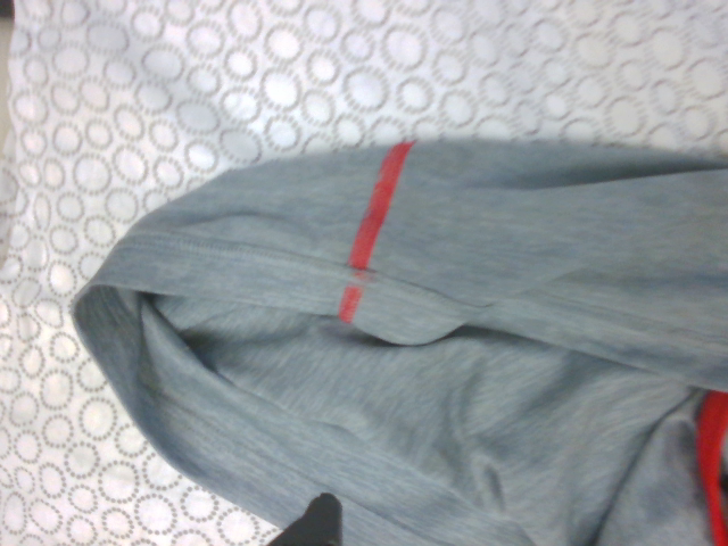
Q1. what is distance of the spot at pixel (x=203, y=60) to the camera
A1. 297 mm.

Q2. Checking: how far is the spot at pixel (x=521, y=92) from my camera right now?
A2. 298 mm.

Q3. Please report the distance between the lens and the spot at pixel (x=185, y=307).
A3. 276 mm.

Q4. what is distance between the spot at pixel (x=84, y=52) and the spot at pixel (x=175, y=84)
A4. 40 mm.

Q5. Along the viewing direction, how far away is the spot at pixel (x=173, y=481)?
A5. 293 mm.

Q6. How far are the spot at pixel (x=173, y=481) and the spot at pixel (x=185, y=307) from each other?
A6. 77 mm.

